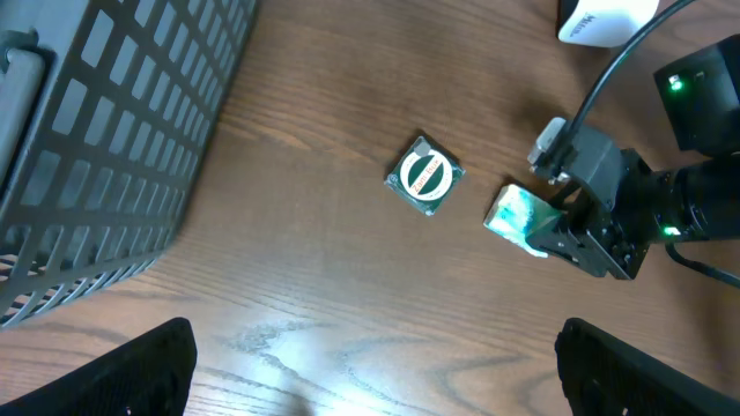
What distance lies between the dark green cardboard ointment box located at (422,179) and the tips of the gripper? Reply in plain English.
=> The dark green cardboard ointment box located at (422,179) is 12.6 inches away.
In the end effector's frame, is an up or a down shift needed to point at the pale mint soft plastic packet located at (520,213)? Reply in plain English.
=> To aim directly at the pale mint soft plastic packet located at (520,213), the end effector must shift, in its own frame, down.
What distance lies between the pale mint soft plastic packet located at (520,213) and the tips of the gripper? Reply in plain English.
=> The pale mint soft plastic packet located at (520,213) is 13.8 inches away.
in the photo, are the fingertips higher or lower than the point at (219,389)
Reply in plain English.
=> In the photo, the fingertips appear higher than the point at (219,389).
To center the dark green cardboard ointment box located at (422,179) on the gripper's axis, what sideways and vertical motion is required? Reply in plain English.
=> The sideways and vertical offset from the gripper's axis to the dark green cardboard ointment box located at (422,179) is 2.1 inches right and 3.1 inches down.
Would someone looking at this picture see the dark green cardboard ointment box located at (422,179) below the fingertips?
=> No.
